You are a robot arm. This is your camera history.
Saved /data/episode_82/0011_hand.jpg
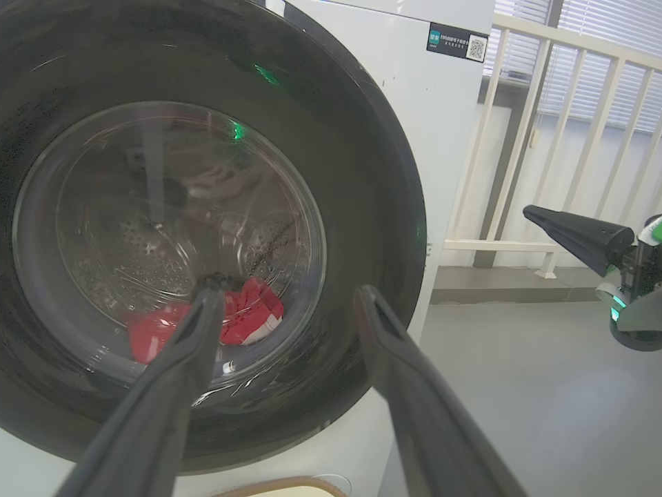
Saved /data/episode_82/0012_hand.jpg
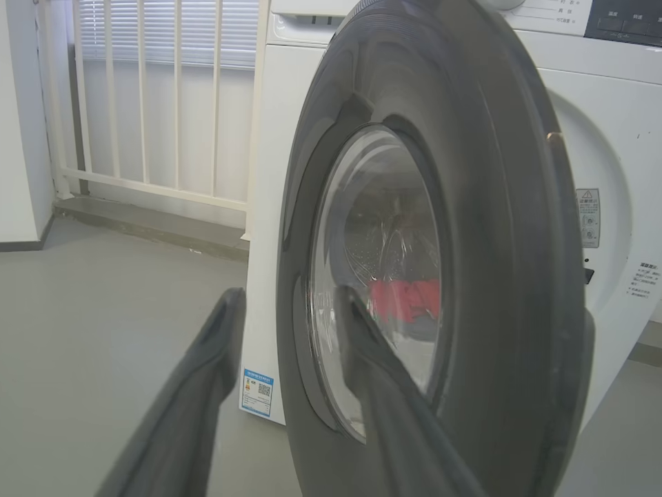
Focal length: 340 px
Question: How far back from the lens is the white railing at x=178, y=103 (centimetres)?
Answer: approximately 120.3 cm

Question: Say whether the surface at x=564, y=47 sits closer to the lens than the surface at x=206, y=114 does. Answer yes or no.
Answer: yes

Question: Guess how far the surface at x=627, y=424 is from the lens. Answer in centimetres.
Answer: approximately 89.5 cm

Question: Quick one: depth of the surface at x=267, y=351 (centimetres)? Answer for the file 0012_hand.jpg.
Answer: approximately 62.8 cm

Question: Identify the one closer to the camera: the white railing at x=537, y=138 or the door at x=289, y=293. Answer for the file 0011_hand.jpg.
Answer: the door

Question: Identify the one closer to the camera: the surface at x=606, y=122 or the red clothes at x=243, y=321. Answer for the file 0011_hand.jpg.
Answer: the red clothes at x=243, y=321

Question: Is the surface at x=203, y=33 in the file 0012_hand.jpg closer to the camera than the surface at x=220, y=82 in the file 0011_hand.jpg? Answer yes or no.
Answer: no

